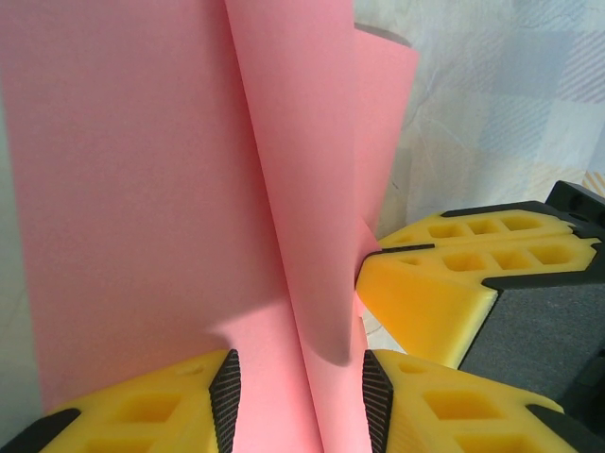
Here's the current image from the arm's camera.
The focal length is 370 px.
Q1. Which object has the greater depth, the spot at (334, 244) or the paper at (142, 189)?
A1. Between the spot at (334, 244) and the paper at (142, 189), the object deeper in the scene is the spot at (334, 244).

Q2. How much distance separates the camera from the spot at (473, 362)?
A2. The spot at (473, 362) sits 10.0 centimetres from the camera.

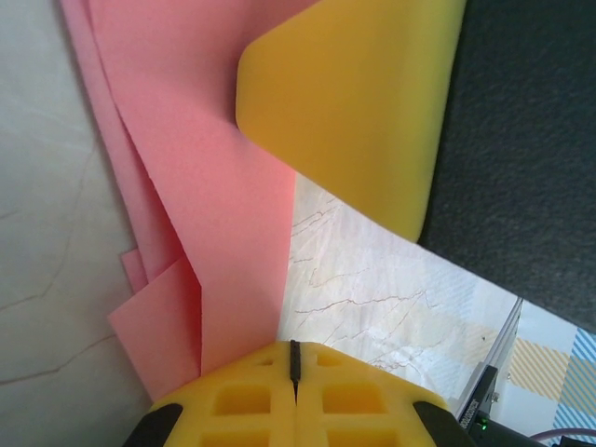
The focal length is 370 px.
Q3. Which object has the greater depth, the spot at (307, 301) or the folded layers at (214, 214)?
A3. Between the spot at (307, 301) and the folded layers at (214, 214), the object deeper in the scene is the spot at (307, 301).

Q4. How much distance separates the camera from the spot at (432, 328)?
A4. The spot at (432, 328) sits 20.4 centimetres from the camera.

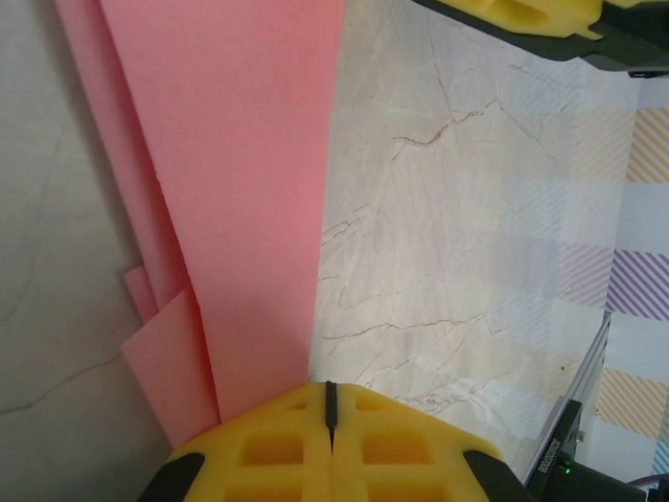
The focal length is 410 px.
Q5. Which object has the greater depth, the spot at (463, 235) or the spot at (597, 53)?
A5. Between the spot at (463, 235) and the spot at (597, 53), the object deeper in the scene is the spot at (463, 235).

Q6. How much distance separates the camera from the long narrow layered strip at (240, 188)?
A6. The long narrow layered strip at (240, 188) sits 6.6 centimetres from the camera.

